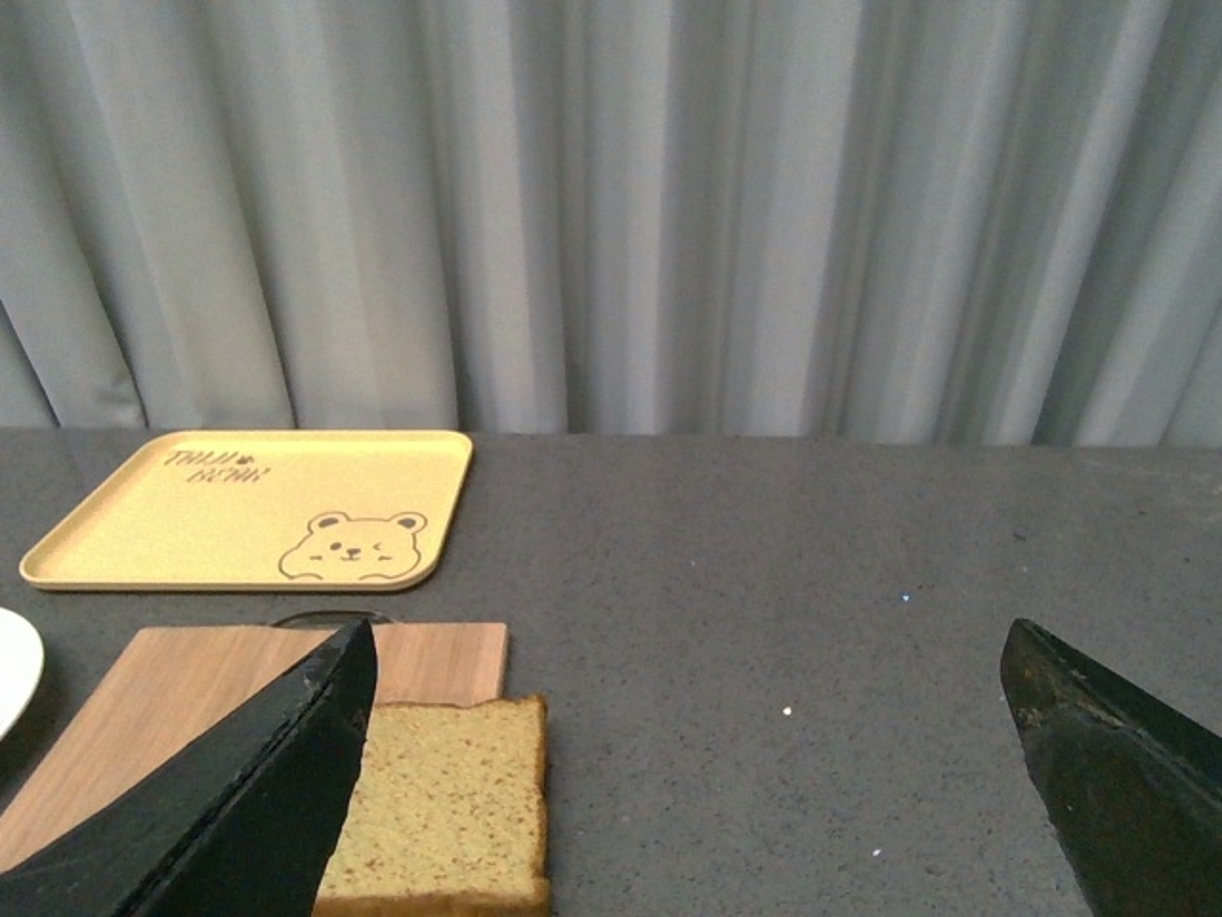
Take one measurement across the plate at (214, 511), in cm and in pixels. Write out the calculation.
Actual size ≈ 31.0 cm
Edge pixels: (75, 509), (451, 512)
Size in the image = sqrt((451 - 75)^2 + (512 - 509)^2) = 376 px
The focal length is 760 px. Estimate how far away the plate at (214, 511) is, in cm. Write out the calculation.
Distance from the camera = focal length * actual size / size in the image = 760 * 31.0 / 376 = 62.7 cm
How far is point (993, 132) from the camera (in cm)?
60.7
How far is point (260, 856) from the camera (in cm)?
7.3
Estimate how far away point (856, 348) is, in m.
0.745
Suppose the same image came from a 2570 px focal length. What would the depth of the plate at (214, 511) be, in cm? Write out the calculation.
Distance from the camera = focal length * actual size / size in the image = 2570 * 31.0 / 376 = 211.9 cm
